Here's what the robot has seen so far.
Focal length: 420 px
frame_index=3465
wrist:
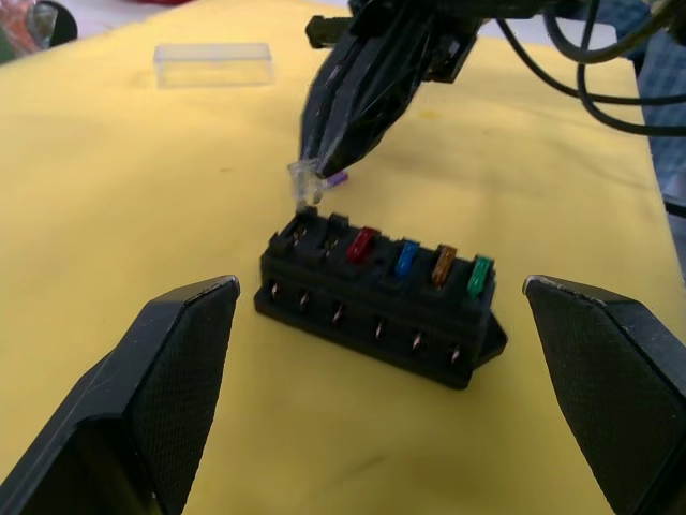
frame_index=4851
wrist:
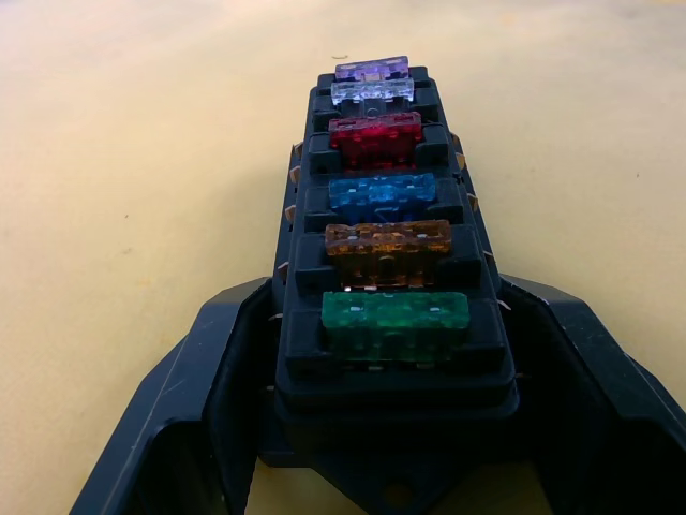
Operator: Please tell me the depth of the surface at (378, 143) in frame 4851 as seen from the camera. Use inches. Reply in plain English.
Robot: The distance from the camera to the surface at (378, 143) in frame 4851 comes out to 3.9 inches.
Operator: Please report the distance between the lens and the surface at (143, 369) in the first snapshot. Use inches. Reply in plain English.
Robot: Along the camera's viewing axis, the surface at (143, 369) in the first snapshot is 2.4 inches out.
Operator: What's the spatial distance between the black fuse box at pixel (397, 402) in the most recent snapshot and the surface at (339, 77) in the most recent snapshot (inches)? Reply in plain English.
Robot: Between the black fuse box at pixel (397, 402) in the most recent snapshot and the surface at (339, 77) in the most recent snapshot, the distance is 3.8 inches.
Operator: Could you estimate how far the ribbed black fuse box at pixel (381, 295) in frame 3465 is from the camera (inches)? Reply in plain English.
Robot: The ribbed black fuse box at pixel (381, 295) in frame 3465 is at a depth of 6.4 inches.
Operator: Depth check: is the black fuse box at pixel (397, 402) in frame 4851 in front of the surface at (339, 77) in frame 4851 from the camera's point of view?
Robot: yes
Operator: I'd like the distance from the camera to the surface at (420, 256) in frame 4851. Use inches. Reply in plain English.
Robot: Along the camera's viewing axis, the surface at (420, 256) in frame 4851 is 2.9 inches out.
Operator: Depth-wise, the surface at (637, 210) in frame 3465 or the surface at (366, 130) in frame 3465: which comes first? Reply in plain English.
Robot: Between the surface at (637, 210) in frame 3465 and the surface at (366, 130) in frame 3465, the one more in the foreground is the surface at (366, 130) in frame 3465.
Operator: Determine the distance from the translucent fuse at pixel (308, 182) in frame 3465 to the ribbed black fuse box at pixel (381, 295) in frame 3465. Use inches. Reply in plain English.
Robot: The distance separating the translucent fuse at pixel (308, 182) in frame 3465 and the ribbed black fuse box at pixel (381, 295) in frame 3465 is roughly 2.0 inches.
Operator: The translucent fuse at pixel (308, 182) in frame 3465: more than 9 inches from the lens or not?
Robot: no
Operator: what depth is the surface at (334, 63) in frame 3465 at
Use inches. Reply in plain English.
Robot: The surface at (334, 63) in frame 3465 is at a depth of 6.5 inches.
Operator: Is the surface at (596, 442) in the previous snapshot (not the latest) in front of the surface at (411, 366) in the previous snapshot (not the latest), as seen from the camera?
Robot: yes
